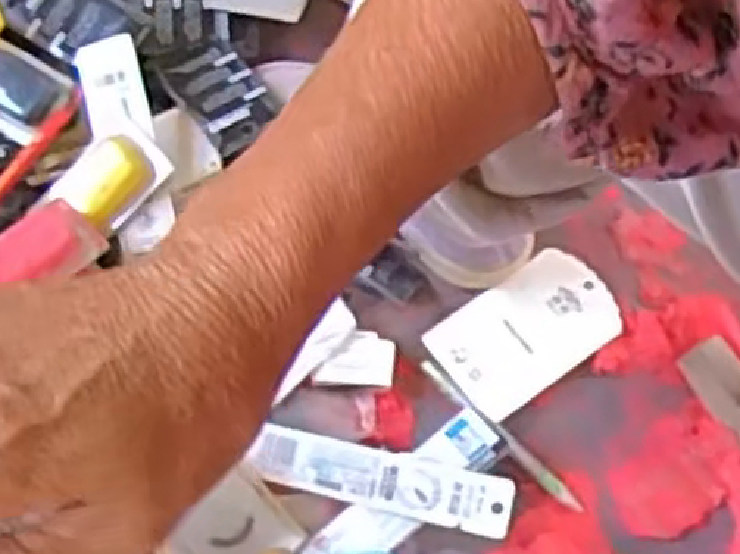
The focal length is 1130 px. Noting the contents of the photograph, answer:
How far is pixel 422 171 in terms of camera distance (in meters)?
0.298

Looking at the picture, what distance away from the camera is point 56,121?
0.750m

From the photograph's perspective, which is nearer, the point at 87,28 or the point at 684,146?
the point at 684,146

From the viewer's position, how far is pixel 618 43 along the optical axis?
296 mm

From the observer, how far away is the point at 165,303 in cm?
27.4

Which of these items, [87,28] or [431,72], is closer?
[431,72]

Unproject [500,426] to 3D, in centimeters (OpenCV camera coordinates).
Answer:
(8.4, 9.8, 74.9)

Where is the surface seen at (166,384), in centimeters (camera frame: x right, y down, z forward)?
(-4.8, 2.5, 26.3)

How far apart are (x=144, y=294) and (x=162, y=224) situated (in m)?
0.471

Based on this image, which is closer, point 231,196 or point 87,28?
point 231,196

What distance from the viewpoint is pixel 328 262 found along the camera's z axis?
0.286 m

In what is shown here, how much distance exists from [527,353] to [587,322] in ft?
0.157

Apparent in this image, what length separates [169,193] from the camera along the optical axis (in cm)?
74.0

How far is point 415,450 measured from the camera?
0.719m

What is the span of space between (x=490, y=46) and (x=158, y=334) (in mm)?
112

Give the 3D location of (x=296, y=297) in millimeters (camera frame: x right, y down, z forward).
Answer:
(-19, 5, 283)

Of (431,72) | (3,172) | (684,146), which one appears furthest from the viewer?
(3,172)

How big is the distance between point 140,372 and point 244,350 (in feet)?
0.088

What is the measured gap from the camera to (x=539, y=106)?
0.310 meters

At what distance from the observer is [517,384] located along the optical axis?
0.763m

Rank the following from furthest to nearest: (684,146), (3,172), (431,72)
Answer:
(3,172), (684,146), (431,72)

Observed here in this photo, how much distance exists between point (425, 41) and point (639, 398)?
52.3cm

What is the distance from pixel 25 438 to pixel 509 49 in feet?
0.507
